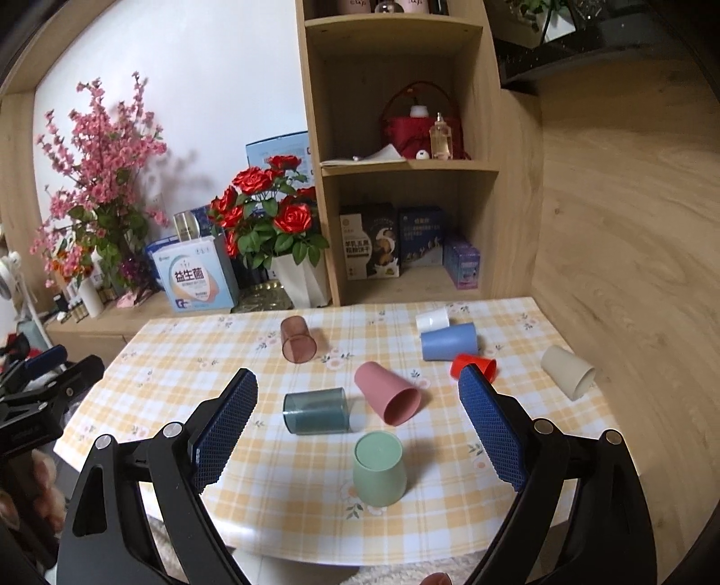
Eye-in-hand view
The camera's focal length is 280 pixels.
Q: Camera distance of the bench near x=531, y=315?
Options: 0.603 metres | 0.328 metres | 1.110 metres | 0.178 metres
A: 0.603 metres
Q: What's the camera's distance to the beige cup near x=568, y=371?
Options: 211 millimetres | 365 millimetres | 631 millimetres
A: 365 millimetres
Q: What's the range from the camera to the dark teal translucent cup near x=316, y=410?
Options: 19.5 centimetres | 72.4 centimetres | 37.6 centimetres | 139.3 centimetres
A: 37.6 centimetres
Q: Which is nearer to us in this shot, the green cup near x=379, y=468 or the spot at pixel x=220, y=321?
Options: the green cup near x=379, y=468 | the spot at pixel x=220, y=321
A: the green cup near x=379, y=468
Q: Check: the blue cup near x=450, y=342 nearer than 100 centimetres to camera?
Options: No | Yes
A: Yes
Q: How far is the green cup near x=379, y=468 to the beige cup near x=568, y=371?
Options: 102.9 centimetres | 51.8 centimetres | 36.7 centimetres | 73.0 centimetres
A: 36.7 centimetres
